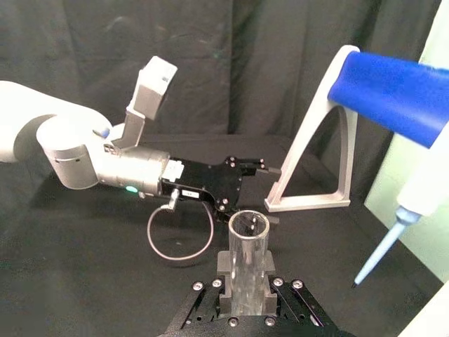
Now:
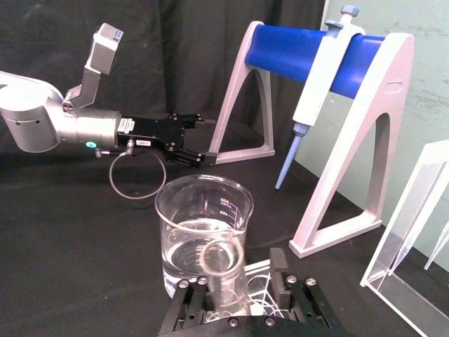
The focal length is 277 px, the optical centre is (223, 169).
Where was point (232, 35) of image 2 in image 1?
[312, 53]
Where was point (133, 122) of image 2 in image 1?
[182, 166]
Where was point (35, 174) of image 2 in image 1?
[81, 201]
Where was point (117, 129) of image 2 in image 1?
[162, 175]
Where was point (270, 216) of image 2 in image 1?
[340, 306]
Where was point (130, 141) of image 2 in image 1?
[176, 191]
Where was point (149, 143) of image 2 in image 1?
[197, 195]
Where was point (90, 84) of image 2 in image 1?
[132, 128]
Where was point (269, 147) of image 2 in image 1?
[344, 196]
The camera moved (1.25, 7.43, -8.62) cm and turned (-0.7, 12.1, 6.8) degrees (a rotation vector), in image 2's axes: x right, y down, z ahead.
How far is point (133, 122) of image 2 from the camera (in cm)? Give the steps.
In image 1: (182, 166)
Lens distortion: small
Corrected for the turn = (182, 166) rotated by (0.7, -12.1, -6.8) degrees = (119, 171)
Shift in y = 171 - 122 = 49 px
Pixels from centre = 171 - 169 = 2 px
Depth = (focal length * move down - pixels from centre * move ahead) / shift = (277 * 7.43 - 2 * (-8.62)) / 49 = (2058.11 - (-17.24)) / 49 = 2075.35 / 49 = 42.4 cm
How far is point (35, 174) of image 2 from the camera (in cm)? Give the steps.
In image 1: (81, 201)
Lens distortion: small
Corrected for the turn = (81, 201) rotated by (0.7, -12.1, -6.8) degrees = (3, 225)
Shift in y = 225 - 174 = 51 px
Pixels from centre = 225 - 169 = 56 px
Depth = (focal length * move down - pixels from centre * move ahead) / shift = (277 * 7.43 - 56 * (-8.62)) / 51 = (2058.11 - (-482.72)) / 51 = 2540.83 / 51 = 49.8 cm
